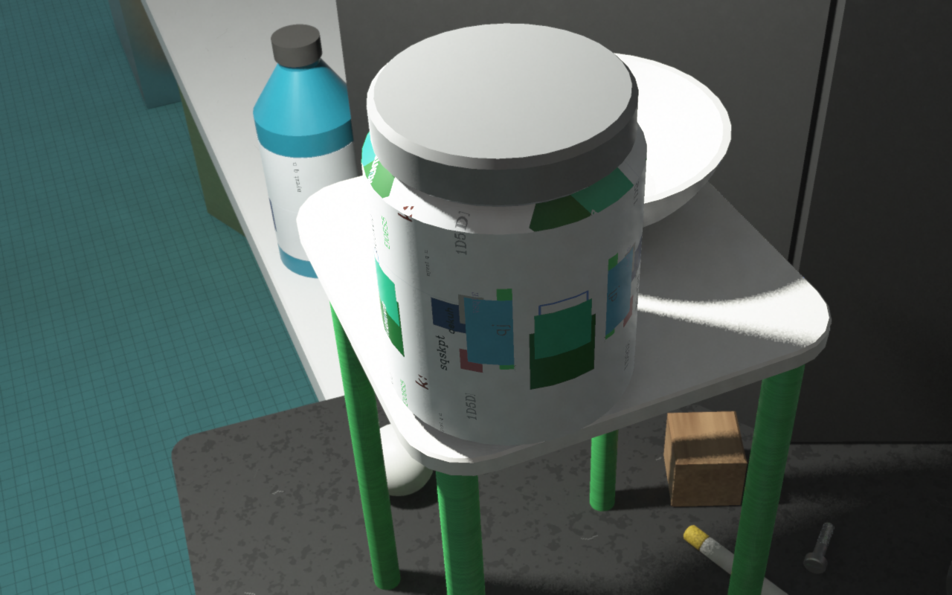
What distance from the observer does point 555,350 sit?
1.109 feet

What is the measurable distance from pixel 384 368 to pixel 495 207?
4.16 inches

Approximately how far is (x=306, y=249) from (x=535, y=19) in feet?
0.734

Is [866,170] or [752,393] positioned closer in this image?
[866,170]

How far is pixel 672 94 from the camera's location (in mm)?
470

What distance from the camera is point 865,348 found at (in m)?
0.631

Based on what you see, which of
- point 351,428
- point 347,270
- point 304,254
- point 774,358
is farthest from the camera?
point 304,254

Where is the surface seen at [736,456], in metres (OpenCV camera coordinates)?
(0.137, 0.083, 0.629)

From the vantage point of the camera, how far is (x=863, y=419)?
0.666m

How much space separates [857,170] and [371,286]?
0.843 ft

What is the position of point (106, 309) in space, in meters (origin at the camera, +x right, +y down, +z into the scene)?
(-0.629, 0.020, 2.040)

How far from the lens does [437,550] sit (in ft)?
2.088

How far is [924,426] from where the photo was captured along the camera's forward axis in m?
0.668

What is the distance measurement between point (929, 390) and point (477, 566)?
0.343 meters

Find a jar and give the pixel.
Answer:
(506, 229)

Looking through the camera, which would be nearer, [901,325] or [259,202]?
[901,325]

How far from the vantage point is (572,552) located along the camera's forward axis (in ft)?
2.072

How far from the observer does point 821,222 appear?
578mm

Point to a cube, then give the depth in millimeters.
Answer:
(704, 459), 628 millimeters
